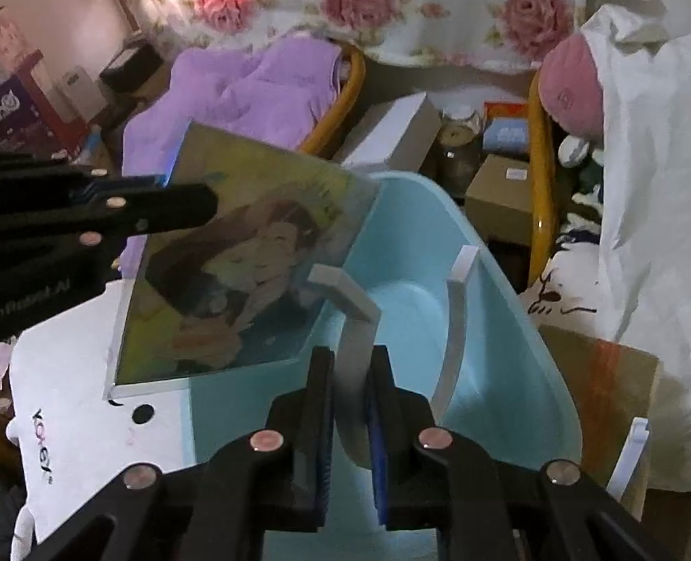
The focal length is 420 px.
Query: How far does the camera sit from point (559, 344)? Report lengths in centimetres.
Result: I'd say 40.3 centimetres.
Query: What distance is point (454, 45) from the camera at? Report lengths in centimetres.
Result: Roughly 80.4 centimetres from the viewpoint.
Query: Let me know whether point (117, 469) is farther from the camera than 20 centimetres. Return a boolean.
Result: true
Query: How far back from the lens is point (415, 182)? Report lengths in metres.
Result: Point (415, 182) sits about 0.383 metres away.
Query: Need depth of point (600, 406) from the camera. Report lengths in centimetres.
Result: Maybe 35.1 centimetres.
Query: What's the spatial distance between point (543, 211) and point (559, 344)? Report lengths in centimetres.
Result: I get 23.3 centimetres.
